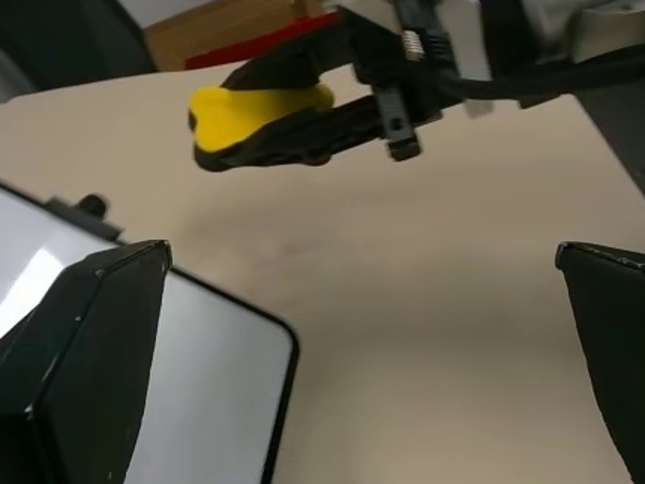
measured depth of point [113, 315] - 7.7cm
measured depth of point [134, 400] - 8.6cm
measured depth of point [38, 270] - 23.2cm
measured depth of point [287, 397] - 25.3cm
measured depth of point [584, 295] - 9.8cm
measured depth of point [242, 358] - 25.3cm
